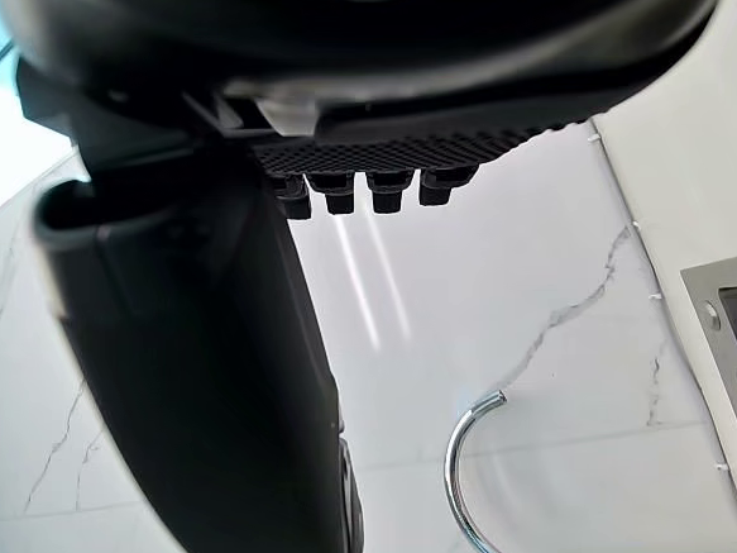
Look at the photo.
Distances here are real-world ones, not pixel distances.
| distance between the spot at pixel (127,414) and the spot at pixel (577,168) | 588 millimeters |
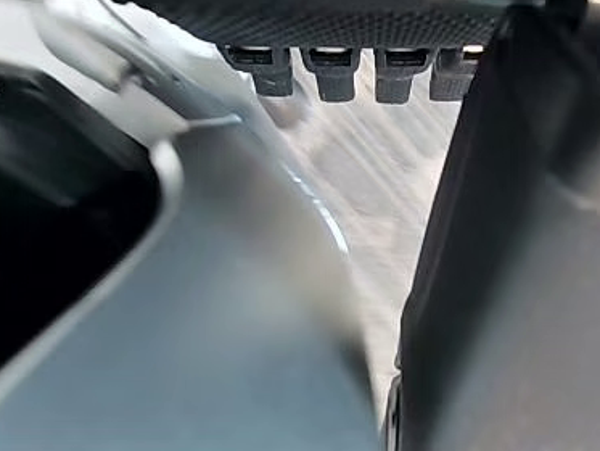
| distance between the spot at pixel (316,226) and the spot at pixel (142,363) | 64 millimeters |
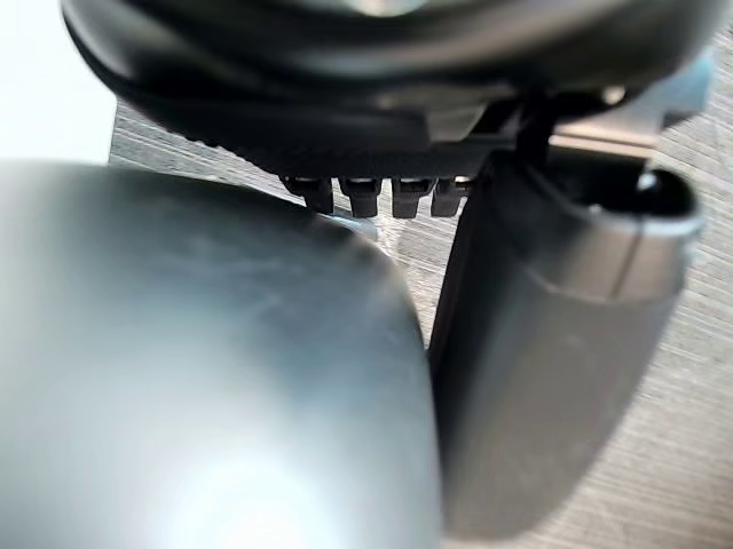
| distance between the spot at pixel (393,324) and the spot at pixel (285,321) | 24 millimeters |
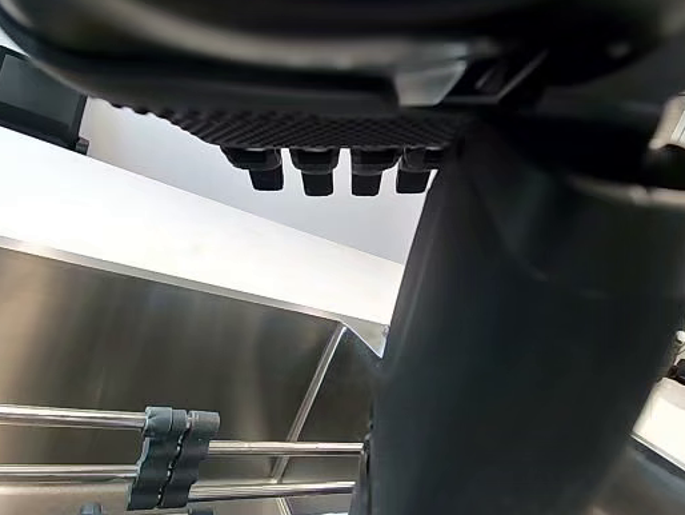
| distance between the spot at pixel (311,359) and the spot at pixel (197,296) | 142 millimeters |
